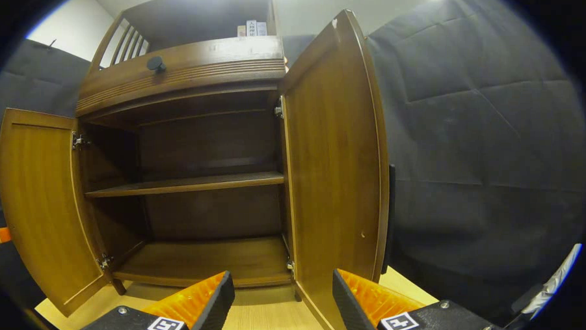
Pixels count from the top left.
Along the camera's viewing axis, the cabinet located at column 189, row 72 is 14.5 in out.
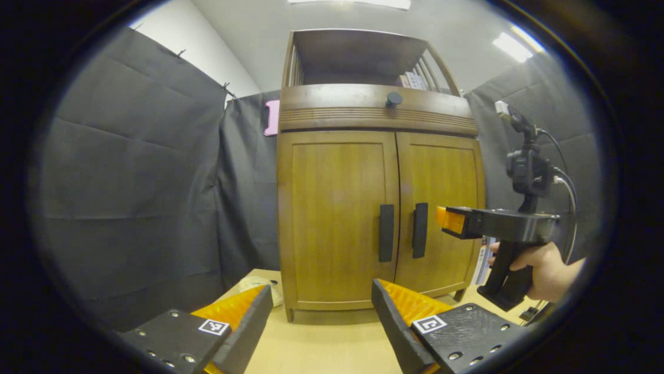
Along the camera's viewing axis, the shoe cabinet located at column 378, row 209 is 19.7 in out.
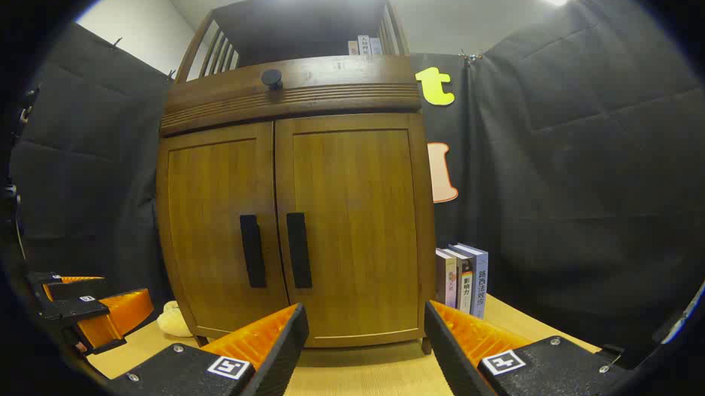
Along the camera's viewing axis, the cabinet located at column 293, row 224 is 15.2 in out.
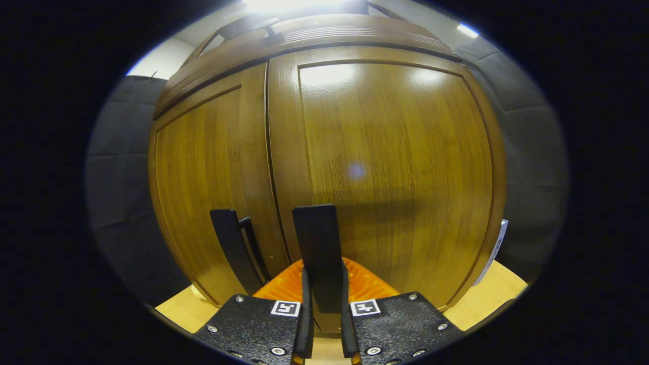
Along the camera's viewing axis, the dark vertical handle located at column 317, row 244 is 4.4 in out.
